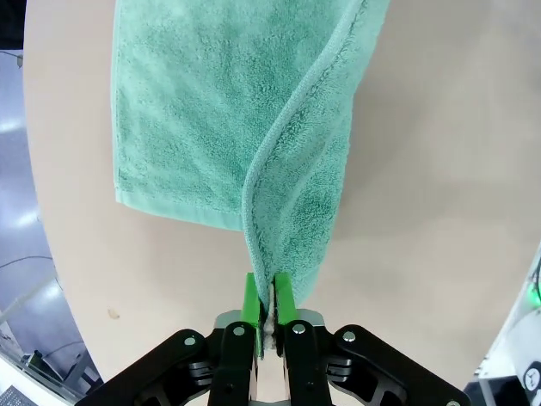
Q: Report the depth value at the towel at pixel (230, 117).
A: Approximately 0.247 m.
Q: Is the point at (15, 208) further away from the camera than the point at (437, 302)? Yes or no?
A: yes
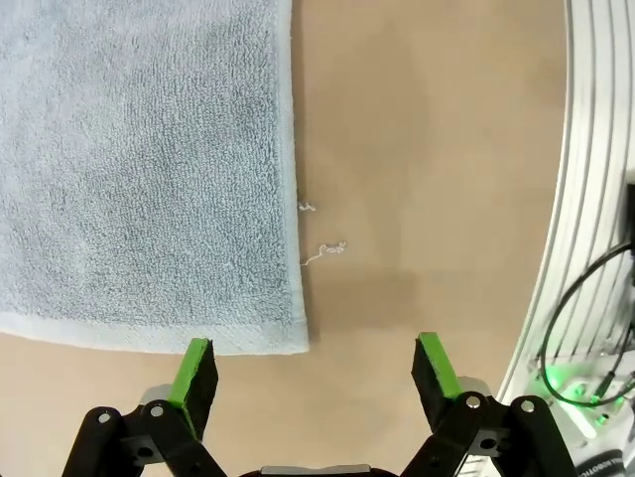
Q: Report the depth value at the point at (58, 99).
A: Approximately 0.135 m.
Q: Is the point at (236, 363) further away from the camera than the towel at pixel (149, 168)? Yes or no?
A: yes
